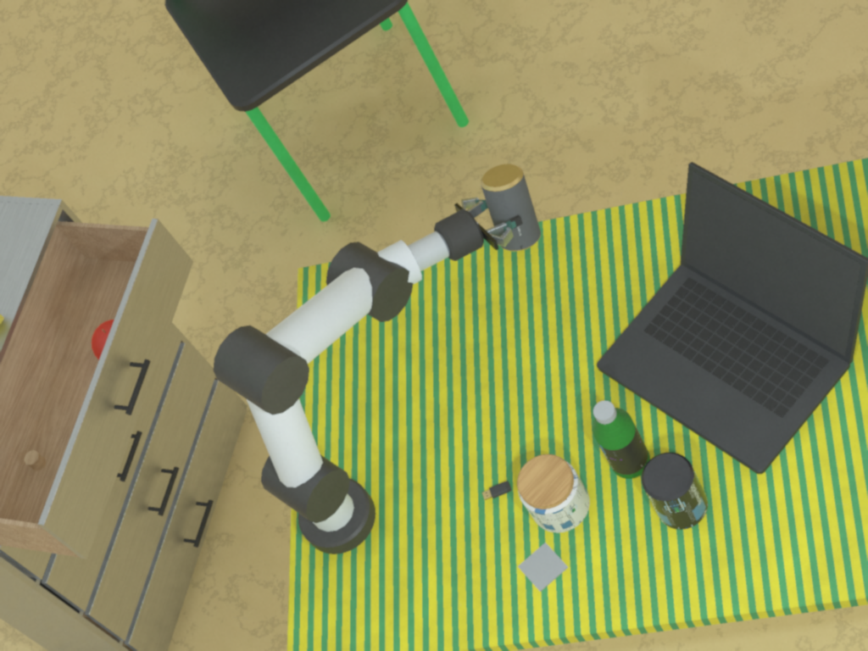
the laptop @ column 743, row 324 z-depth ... 9 ft
